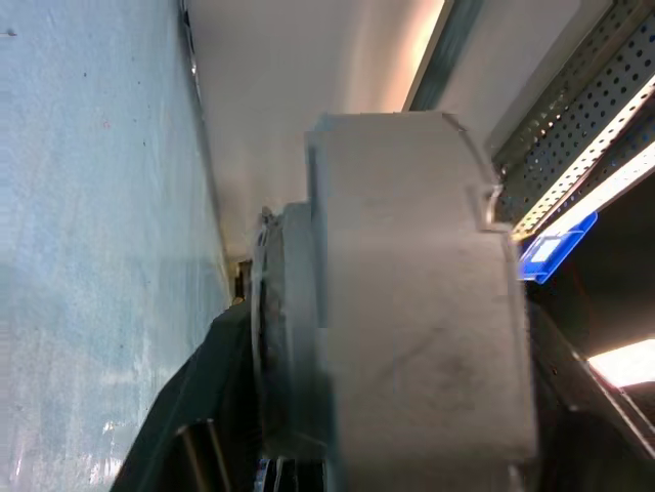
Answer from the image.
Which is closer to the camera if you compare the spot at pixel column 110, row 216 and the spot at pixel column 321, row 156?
the spot at pixel column 321, row 156

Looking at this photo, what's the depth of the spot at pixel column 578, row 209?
approximately 31.9in

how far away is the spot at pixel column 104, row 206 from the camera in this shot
approximately 10.9in

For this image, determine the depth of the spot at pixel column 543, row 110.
approximately 30.7in

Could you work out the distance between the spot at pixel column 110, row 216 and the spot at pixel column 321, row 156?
approximately 10.5in

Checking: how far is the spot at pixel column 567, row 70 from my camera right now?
approximately 28.1in

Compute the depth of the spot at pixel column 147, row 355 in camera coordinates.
approximately 14.3in

